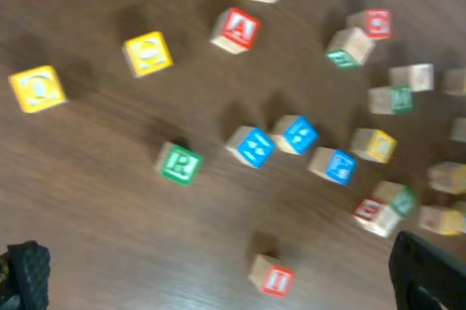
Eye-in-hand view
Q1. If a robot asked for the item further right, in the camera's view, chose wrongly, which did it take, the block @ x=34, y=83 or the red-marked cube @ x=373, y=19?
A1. The block

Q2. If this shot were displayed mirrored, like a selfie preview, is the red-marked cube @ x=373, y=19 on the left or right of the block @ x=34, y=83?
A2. Left

